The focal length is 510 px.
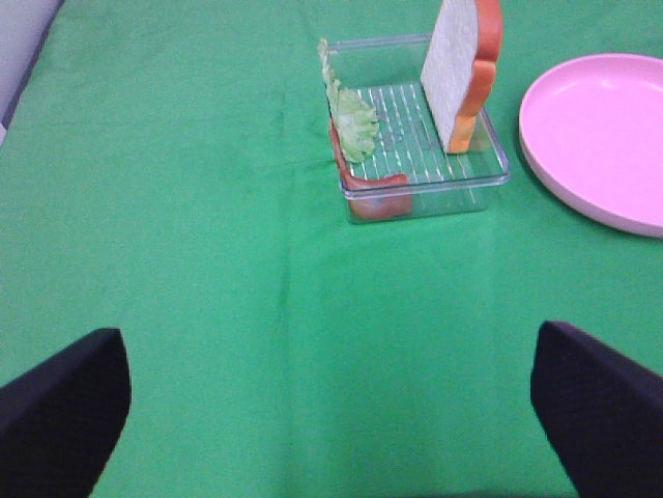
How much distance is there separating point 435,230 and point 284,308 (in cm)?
14.2

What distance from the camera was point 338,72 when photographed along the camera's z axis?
0.520 m

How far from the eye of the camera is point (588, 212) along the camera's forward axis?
0.414 metres

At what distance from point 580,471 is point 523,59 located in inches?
20.82

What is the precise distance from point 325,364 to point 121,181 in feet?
0.835

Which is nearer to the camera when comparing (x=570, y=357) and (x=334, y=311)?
(x=570, y=357)

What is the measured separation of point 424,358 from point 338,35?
0.388 meters

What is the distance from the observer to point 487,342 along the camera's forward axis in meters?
0.371

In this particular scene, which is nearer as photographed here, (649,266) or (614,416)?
(614,416)

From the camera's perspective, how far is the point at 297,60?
22.17 inches

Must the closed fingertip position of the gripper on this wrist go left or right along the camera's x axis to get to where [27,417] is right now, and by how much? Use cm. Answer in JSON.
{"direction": "left", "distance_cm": 4.8}

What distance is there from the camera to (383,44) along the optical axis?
1.650 ft

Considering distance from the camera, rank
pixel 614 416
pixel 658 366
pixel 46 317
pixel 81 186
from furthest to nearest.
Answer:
pixel 81 186 → pixel 46 317 → pixel 658 366 → pixel 614 416

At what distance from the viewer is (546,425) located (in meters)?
0.116

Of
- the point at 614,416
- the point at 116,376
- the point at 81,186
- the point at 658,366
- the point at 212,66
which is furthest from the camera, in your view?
the point at 212,66

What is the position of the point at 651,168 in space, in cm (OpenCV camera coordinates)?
(28.3, -5.1, 45.5)

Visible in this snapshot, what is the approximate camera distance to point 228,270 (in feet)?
1.346

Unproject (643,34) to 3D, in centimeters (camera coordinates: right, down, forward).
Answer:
(34.9, -21.3, 57.3)

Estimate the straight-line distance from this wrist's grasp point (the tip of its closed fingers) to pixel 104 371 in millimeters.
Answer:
49

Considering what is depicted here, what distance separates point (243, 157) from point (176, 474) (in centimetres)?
27.0

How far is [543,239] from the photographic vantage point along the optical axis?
420 millimetres

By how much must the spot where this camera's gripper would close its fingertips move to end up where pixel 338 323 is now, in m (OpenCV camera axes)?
(0.007, 0.041, 0.261)

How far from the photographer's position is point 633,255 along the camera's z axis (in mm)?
408

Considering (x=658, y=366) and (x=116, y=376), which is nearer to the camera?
(x=116, y=376)

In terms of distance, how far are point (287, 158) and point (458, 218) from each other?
165mm

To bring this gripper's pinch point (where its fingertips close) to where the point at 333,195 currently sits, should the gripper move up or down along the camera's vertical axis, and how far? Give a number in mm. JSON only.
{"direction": "up", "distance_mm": 59}

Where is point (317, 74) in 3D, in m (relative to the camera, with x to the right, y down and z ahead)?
(-0.013, -0.163, 0.548)
